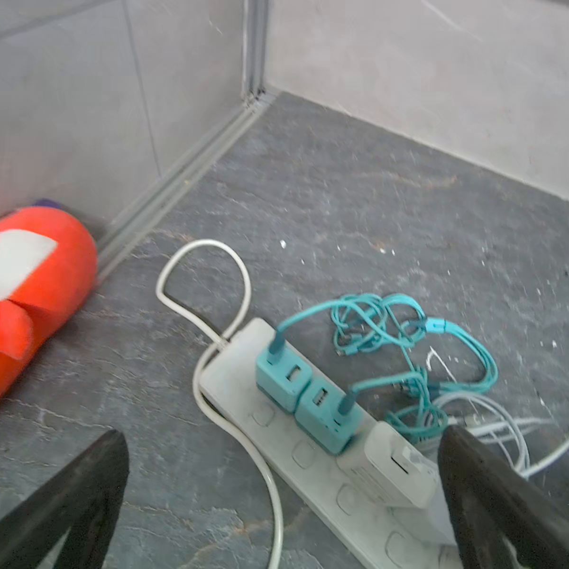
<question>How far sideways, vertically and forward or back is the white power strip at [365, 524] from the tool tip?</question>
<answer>You'd move 5.9cm to the right, 16.4cm down and 6.4cm forward.</answer>
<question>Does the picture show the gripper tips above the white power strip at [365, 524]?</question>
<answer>Yes.</answer>
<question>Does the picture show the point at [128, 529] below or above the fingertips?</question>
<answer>In the picture, the point at [128, 529] is below the fingertips.</answer>
